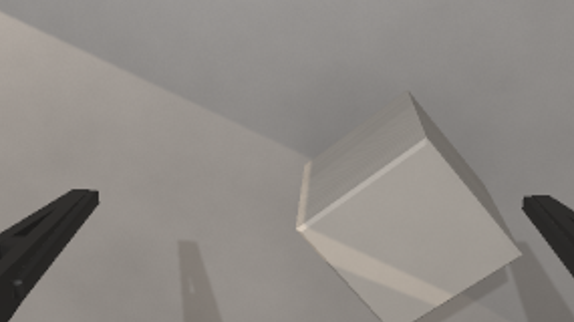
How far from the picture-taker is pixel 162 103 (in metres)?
0.196

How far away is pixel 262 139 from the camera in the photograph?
0.650ft

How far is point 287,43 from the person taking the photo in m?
0.183

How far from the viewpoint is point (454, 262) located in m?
0.159

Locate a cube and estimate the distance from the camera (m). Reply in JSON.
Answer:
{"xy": [401, 216], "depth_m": 0.154}

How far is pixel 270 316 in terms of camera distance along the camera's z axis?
9.03 inches
